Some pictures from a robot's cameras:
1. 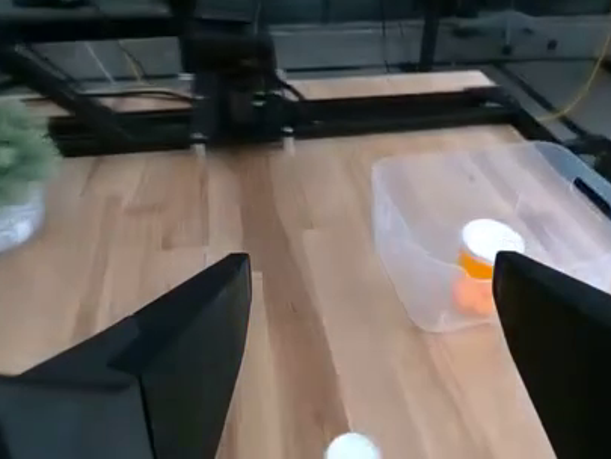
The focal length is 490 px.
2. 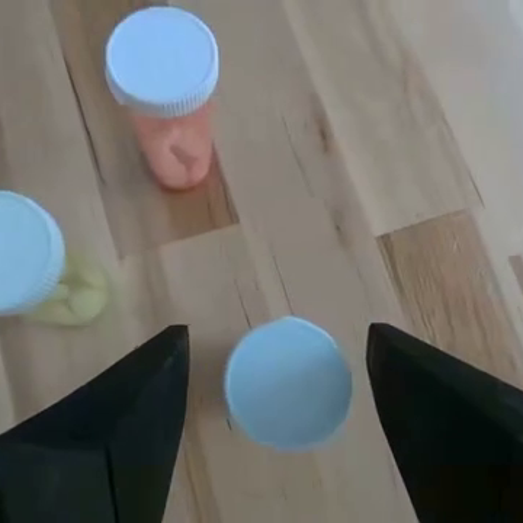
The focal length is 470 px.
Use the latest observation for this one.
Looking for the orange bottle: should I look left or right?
left
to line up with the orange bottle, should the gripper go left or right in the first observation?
right
